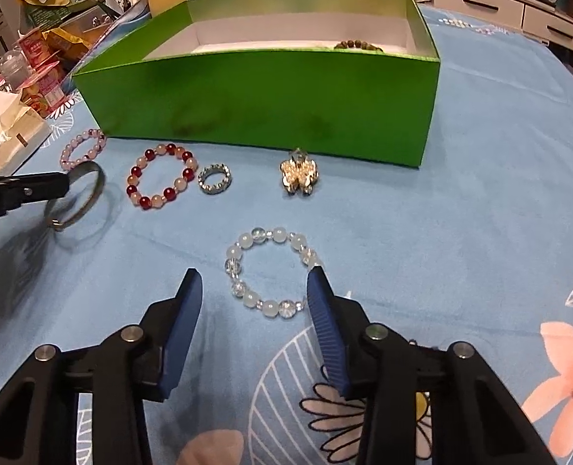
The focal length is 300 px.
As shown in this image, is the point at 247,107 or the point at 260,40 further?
the point at 260,40

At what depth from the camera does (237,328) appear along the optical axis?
13.4 cm

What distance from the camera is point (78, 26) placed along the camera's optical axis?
14.90 inches

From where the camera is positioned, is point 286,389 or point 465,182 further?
point 465,182

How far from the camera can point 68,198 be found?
19.8 centimetres

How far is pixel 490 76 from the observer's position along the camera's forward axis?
23.7 cm

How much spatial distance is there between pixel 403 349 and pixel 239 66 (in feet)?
0.513

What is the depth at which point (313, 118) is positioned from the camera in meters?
0.168

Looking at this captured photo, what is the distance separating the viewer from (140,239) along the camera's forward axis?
0.552ft

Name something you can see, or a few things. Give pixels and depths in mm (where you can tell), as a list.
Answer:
- blue-clothed tabletop (505, 184): 161 mm
- green box (260, 100): 167 mm
- clear bead bracelet (274, 267)

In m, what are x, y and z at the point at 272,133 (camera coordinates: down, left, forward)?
(-0.063, 0.008, 0.187)

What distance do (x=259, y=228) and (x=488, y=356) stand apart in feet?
0.448

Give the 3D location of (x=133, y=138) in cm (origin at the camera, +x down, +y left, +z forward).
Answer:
(-8.1, 13.4, 23.2)

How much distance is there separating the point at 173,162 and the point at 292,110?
0.098 meters

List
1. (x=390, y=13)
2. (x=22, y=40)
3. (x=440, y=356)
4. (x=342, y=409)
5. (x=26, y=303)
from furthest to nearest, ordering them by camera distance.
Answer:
(x=22, y=40) > (x=390, y=13) > (x=26, y=303) > (x=342, y=409) > (x=440, y=356)

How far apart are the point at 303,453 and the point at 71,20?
71.3 centimetres

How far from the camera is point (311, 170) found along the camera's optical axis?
0.168 m

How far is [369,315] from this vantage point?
0.430ft
